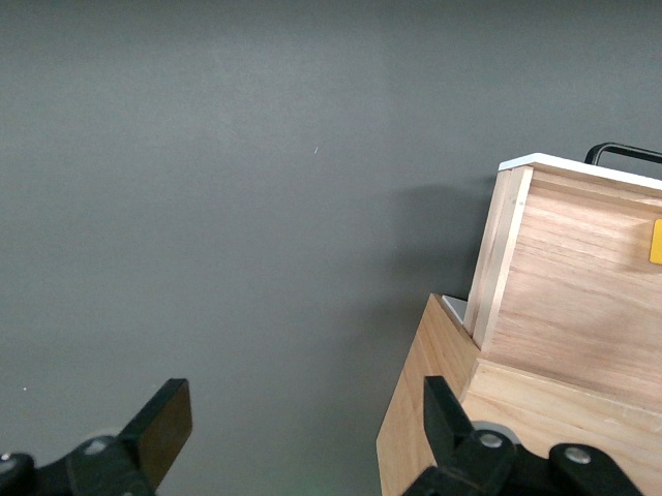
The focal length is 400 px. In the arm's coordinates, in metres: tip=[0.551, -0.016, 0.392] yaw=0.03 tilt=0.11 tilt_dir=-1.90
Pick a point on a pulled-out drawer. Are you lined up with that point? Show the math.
Pulled-out drawer: at (564, 413)
Spot straight below the gripper: (337, 242)
Error right in the picture ≈ 0.216 m
Error up in the picture ≈ -0.132 m
Picture right, in the arm's axes = (cos(yaw), sin(yaw)) = (cos(0.03), sin(0.03)) = (1.000, 0.030)
Picture up, in the arm's axes = (-sin(yaw), cos(yaw)) = (-0.030, 1.000)
Move = error right × picture right + error up × picture up = 0.216 × (1.000, 0.030) + (-0.132) × (-0.030, 1.000) = (0.220, -0.126) m
Target = tip + move = (0.551, -0.016) + (0.220, -0.126) = (0.771, -0.142) m
Distance to move = √(0.220² + (-0.126)²) = 0.254 m
Lined up (within 0.02 m)? 0.254 ≥ 0.02, so no
